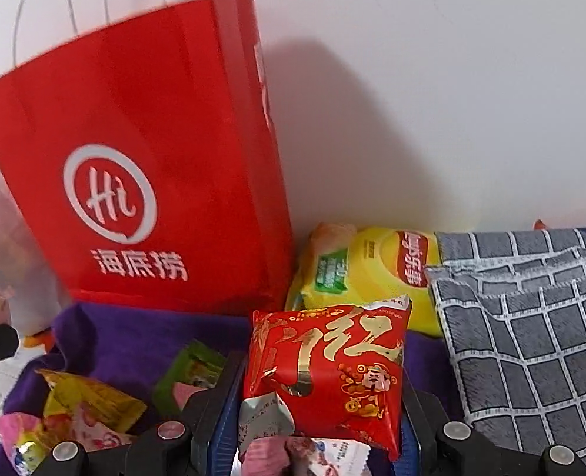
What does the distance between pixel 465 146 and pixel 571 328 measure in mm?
191

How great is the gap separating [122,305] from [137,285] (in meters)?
0.040

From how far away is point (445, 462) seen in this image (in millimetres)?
64

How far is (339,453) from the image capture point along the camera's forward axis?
172mm

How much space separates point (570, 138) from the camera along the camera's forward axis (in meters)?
0.278

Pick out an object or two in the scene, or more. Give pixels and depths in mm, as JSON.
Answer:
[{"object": "yellow wrapper", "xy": [94, 395], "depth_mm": 230}, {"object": "yellow chip bag", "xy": [365, 274], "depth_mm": 298}]

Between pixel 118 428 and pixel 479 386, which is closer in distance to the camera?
pixel 479 386

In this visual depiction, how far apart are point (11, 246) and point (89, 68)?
22.9 centimetres

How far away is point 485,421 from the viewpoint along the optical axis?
0.172 metres

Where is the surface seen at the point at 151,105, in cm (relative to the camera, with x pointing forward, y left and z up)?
(18.7, 8.1, 7.7)

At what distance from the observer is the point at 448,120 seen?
0.296 meters

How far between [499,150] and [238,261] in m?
0.262

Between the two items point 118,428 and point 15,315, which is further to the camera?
point 15,315

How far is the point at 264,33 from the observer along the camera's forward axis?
0.885ft

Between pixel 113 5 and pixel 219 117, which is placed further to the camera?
pixel 113 5

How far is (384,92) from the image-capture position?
29.0 centimetres

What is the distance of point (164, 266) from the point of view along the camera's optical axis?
27.0 centimetres

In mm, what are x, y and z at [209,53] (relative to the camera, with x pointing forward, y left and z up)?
(162, 43, 93)
